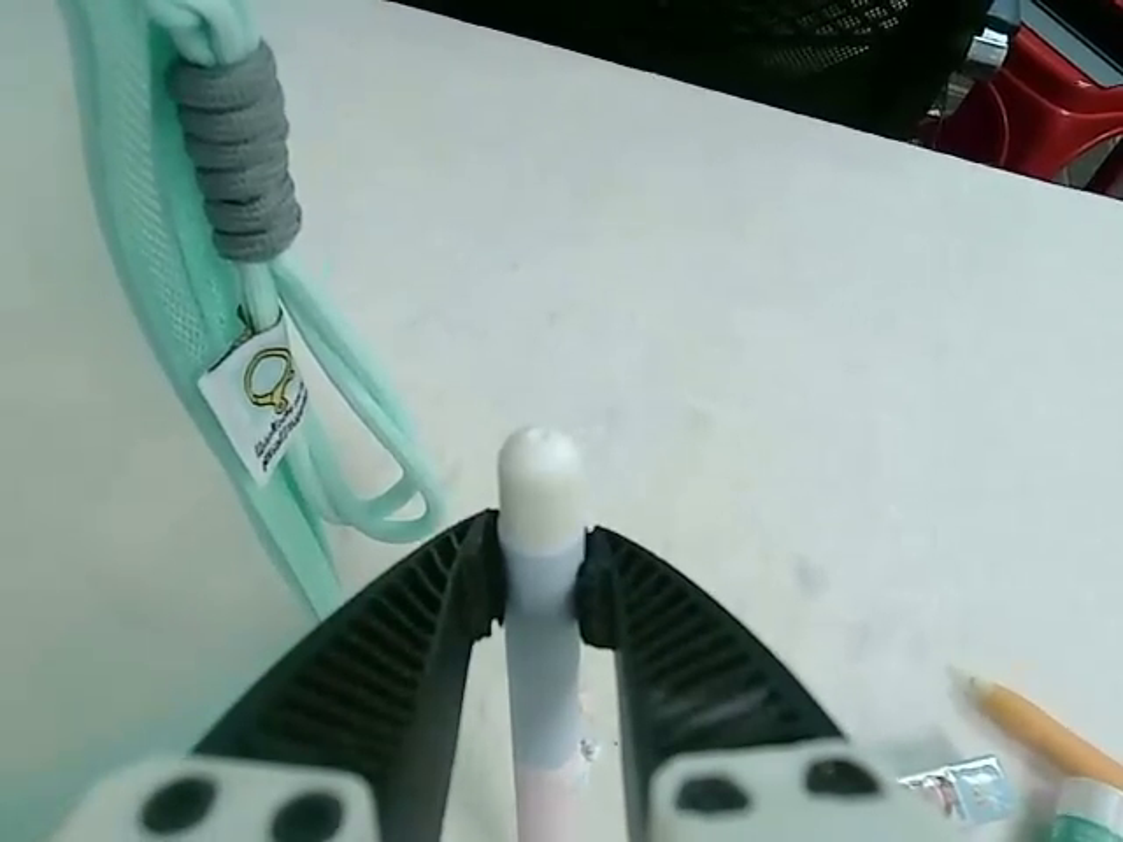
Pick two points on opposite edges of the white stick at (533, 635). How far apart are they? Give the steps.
Actual span ≈ 1.2 cm
Edge pixels: (506, 635), (578, 635)
Span in pixels = 578 - 506 = 72 px
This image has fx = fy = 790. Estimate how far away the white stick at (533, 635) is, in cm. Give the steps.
Depth = focal length · actual span / span in pixels = 790 · 1.2 / 72 = 13.2 cm
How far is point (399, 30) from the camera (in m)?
0.39
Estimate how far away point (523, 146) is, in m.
0.36
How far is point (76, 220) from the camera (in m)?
0.31
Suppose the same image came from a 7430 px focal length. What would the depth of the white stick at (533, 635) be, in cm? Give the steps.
Depth = focal length · actual span / span in pixels = 7430 · 1.2 / 72 = 123.8 cm
